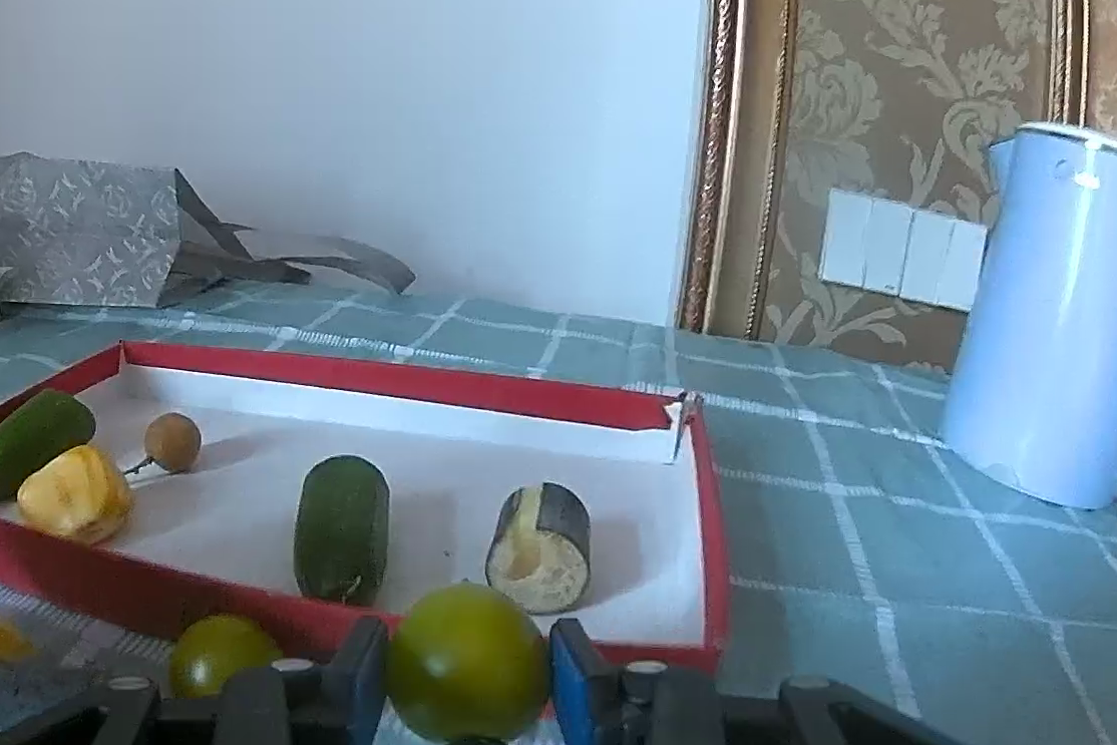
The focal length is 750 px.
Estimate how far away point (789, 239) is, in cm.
64.5
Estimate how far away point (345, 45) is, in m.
0.752
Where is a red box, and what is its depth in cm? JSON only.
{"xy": [713, 518], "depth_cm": 25.6}
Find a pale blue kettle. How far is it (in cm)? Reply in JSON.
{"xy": [1094, 318], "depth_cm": 33.3}
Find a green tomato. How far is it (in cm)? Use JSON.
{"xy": [469, 664], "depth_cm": 11.9}
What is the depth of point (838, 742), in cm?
7.0
